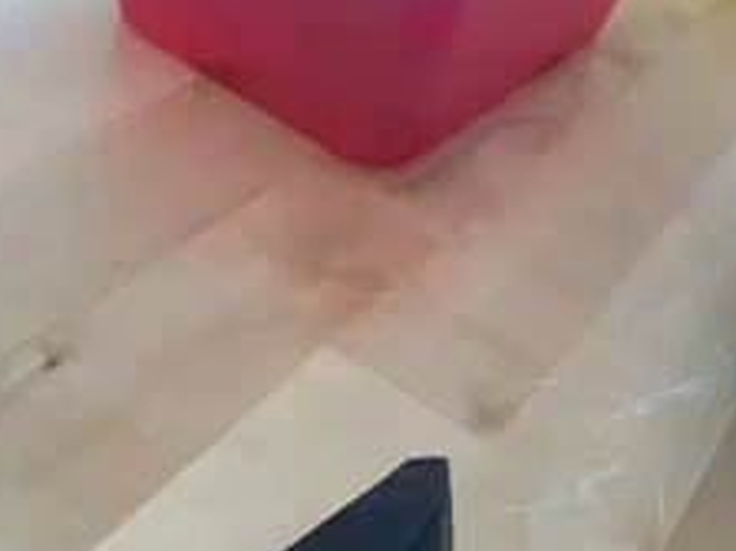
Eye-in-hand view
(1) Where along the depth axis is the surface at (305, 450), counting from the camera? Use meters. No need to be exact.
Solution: 0.24
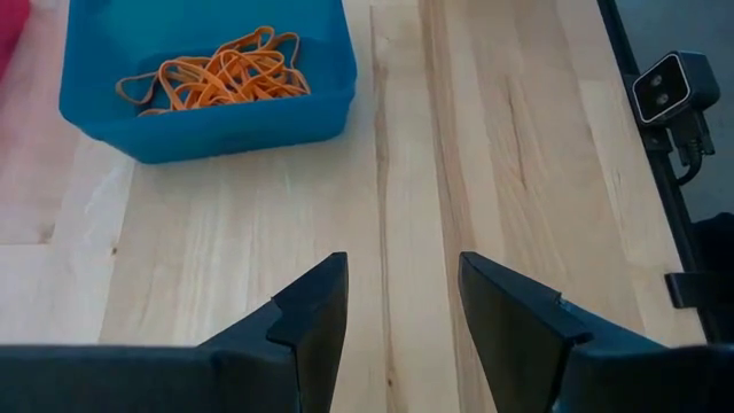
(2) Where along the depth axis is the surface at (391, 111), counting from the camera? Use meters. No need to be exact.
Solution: 0.31
